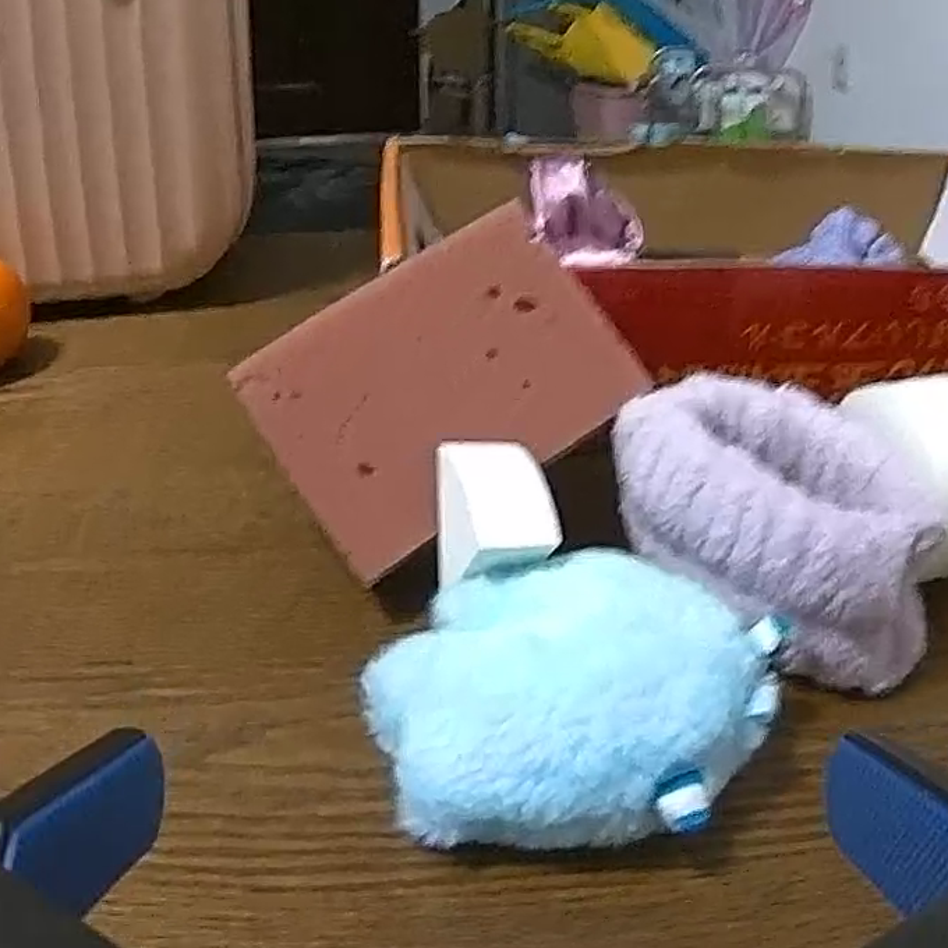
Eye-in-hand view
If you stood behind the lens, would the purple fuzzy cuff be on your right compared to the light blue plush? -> yes
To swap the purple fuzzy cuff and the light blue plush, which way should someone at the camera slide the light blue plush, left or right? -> right
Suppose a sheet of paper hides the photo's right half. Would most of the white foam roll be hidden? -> yes
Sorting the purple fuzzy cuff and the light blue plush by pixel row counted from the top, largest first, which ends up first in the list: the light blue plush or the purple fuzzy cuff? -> the light blue plush
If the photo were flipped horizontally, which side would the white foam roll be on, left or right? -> left
